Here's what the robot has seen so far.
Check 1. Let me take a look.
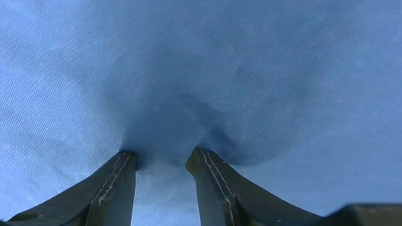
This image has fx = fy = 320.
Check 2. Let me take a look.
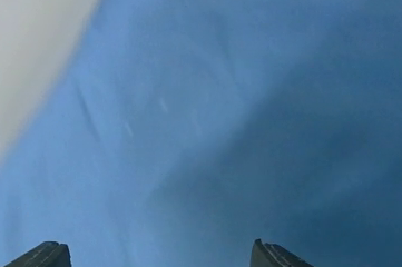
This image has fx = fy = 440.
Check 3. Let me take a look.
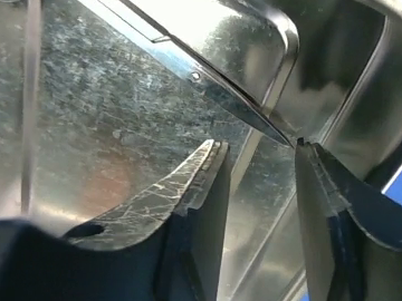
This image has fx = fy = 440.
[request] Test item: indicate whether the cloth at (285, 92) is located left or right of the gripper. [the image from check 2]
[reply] right
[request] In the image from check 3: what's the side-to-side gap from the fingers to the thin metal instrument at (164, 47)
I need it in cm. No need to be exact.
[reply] left: 3
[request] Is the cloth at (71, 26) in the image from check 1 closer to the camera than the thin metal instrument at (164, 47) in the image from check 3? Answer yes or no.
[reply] yes
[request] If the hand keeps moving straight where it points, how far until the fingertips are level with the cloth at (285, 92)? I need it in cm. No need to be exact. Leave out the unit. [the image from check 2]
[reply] 4
